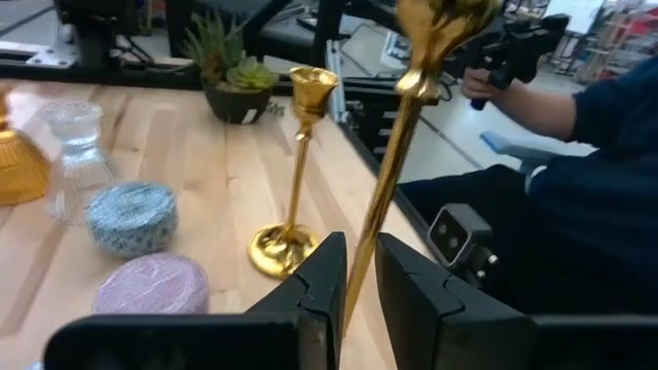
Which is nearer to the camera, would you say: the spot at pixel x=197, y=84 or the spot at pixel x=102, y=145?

The spot at pixel x=102, y=145

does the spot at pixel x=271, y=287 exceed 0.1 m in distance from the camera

Yes

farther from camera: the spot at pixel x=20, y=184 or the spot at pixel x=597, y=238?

The spot at pixel x=597, y=238

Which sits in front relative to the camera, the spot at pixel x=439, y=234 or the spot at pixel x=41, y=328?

The spot at pixel x=41, y=328

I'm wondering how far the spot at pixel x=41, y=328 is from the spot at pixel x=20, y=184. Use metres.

Roughly 0.149 m

